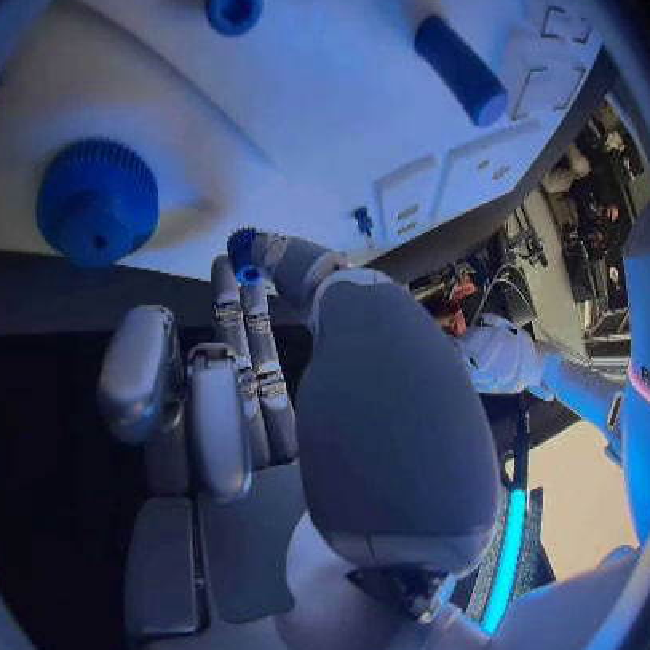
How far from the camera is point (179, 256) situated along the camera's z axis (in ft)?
0.439

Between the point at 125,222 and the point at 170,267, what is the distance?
83 mm

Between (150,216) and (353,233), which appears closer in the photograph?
(150,216)

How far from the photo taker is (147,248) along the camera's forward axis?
108 mm

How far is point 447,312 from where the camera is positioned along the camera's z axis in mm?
1545

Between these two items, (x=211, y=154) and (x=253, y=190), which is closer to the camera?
(x=211, y=154)

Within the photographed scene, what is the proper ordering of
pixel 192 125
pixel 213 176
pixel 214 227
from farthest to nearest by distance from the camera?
pixel 214 227
pixel 213 176
pixel 192 125

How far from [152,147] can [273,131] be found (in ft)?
0.176

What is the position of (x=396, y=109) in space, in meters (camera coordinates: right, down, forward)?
(0.039, -0.091, 0.089)

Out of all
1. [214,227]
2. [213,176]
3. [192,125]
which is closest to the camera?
[192,125]

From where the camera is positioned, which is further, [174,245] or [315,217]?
[315,217]

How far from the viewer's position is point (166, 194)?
0.085 m

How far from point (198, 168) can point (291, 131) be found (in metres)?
0.047

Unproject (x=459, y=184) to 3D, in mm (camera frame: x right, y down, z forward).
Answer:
(137, -114, 179)

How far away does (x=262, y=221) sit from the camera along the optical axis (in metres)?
0.145

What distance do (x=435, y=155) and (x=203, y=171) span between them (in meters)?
0.161

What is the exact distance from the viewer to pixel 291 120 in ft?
0.259

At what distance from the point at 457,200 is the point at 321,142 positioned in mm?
200

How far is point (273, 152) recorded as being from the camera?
92 mm

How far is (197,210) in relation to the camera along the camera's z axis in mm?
106

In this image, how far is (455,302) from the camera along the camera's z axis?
1512 mm

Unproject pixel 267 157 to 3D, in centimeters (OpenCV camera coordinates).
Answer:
(-2.8, -7.0, 9.7)

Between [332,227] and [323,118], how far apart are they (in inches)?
4.35
